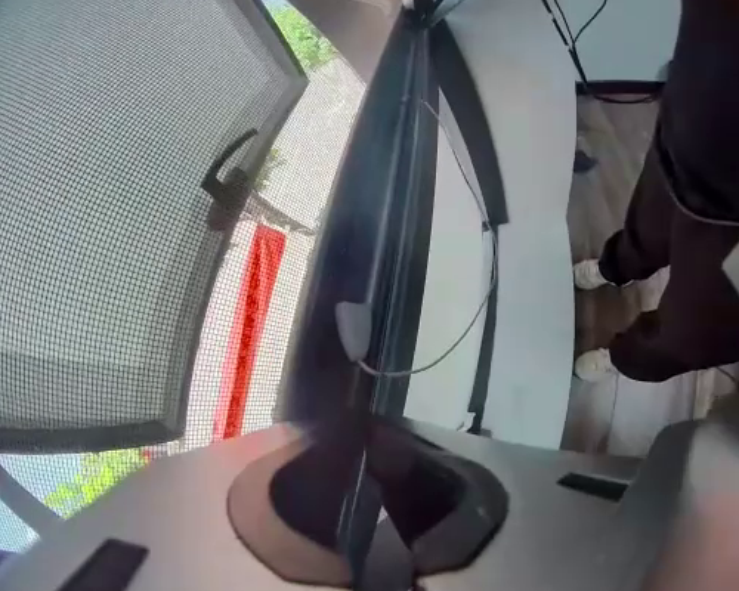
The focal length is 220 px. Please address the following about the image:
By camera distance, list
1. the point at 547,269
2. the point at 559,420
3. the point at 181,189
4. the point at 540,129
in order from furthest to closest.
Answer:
the point at 547,269, the point at 559,420, the point at 540,129, the point at 181,189

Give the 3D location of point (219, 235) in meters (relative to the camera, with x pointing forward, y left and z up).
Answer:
(0.311, 0.239, 0.097)

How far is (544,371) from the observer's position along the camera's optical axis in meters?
0.645

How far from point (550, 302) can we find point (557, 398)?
1.132 ft

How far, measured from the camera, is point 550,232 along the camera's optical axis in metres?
0.759

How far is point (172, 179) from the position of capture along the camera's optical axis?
0.244 m

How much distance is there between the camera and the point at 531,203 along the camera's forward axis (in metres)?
0.751

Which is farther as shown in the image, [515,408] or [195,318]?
[515,408]

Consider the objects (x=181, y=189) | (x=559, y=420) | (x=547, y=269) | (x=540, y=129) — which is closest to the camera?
(x=181, y=189)

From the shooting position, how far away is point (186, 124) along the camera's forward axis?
0.243 meters

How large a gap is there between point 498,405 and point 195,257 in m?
0.949

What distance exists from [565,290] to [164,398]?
3.751ft

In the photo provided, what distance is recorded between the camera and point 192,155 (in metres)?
0.265

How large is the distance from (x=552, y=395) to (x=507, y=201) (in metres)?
0.735

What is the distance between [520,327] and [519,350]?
87 millimetres

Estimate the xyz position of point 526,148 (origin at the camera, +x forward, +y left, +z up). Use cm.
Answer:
(54.7, -49.3, 46.4)

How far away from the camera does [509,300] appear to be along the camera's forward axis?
0.779 meters

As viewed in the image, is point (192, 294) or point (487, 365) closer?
point (192, 294)

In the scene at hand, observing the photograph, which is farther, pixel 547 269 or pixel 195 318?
pixel 547 269

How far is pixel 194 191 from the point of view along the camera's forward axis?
0.281 metres

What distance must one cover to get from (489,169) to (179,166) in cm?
83.1

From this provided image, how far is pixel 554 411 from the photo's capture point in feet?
1.916

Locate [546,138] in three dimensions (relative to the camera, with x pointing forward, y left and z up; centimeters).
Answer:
(49.7, -53.7, 48.3)
